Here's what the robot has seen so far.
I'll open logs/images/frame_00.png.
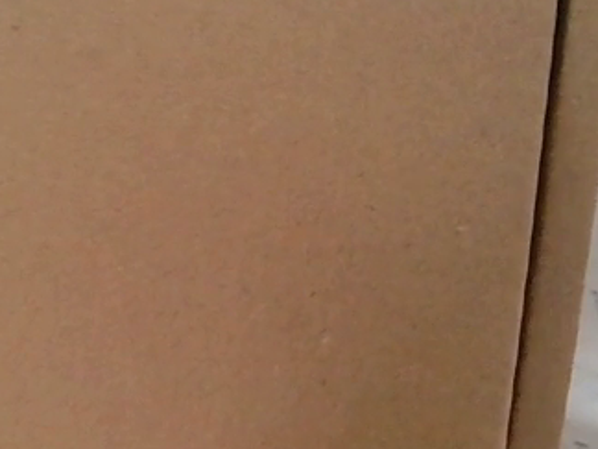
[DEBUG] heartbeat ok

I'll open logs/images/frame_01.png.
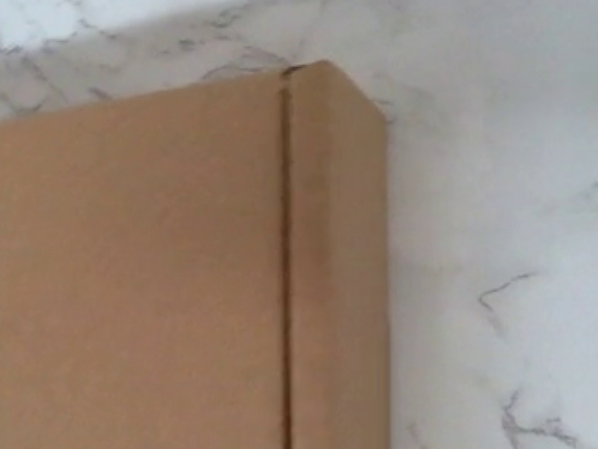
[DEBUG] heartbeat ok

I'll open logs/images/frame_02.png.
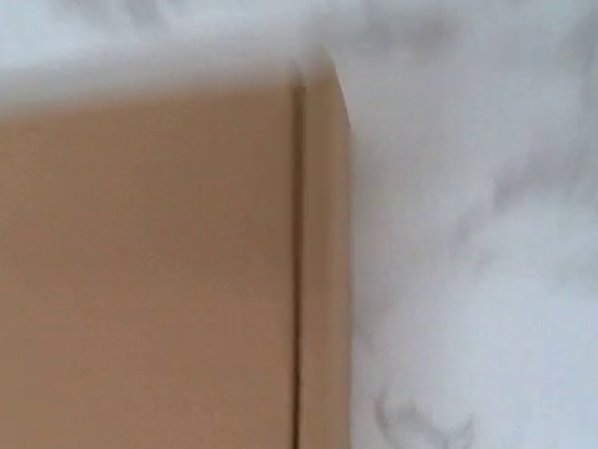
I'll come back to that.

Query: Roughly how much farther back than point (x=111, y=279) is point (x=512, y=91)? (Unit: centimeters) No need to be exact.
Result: 4
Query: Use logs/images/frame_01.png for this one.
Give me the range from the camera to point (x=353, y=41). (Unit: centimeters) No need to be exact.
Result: 20
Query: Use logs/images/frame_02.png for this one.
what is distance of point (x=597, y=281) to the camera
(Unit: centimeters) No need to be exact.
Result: 23
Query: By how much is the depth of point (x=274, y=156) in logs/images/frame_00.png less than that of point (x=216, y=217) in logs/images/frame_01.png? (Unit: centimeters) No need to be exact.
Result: 4
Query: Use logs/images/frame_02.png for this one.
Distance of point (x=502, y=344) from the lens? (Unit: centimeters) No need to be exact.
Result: 23
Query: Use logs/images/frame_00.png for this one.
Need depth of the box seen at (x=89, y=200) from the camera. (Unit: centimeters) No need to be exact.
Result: 12
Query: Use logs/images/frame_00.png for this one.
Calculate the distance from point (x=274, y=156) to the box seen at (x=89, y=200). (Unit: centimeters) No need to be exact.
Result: 3
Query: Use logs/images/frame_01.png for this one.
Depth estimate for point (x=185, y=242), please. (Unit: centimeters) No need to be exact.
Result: 16
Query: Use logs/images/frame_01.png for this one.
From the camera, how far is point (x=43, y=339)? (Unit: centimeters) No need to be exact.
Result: 17
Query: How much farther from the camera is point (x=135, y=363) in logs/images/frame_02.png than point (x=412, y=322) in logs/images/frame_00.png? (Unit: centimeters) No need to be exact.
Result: 9
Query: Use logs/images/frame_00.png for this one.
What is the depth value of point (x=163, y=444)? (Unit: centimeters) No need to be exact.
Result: 12
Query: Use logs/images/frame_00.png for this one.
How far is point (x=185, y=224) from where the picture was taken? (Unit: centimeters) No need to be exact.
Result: 12
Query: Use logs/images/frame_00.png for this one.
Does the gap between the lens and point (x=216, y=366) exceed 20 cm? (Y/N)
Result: N
